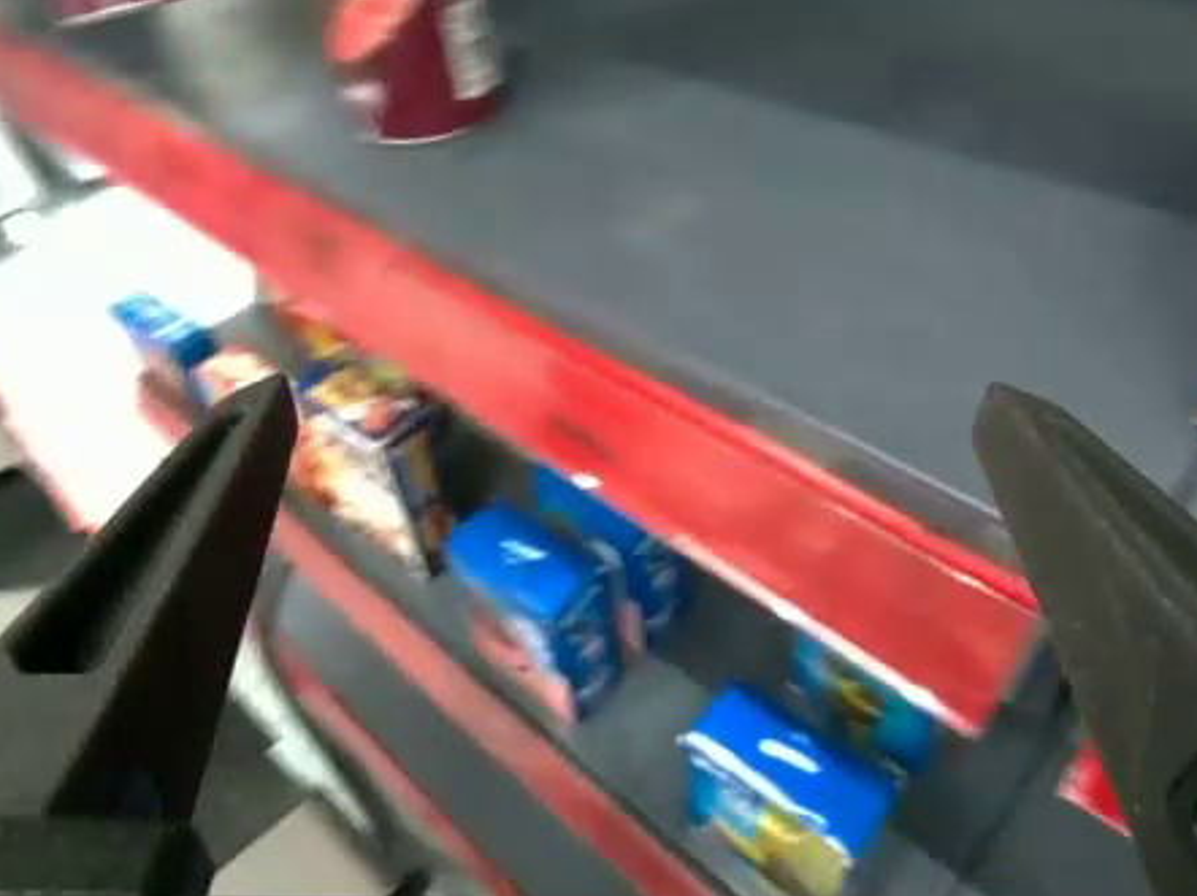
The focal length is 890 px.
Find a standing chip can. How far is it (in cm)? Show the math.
Position in the image: (415, 47)
Edge pixels: (325, 56), (487, 11)
Size in pixels = sqrt((487 - 325)**2 + (56 - 11)**2) = 168 px
True size ~ 6.2 cm
Distance from the camera = focal length * true size / size in pixels = 890 * 6.2 / 168 = 32.8 cm
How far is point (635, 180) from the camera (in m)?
0.302
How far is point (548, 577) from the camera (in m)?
0.513
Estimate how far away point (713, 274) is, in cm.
26.2
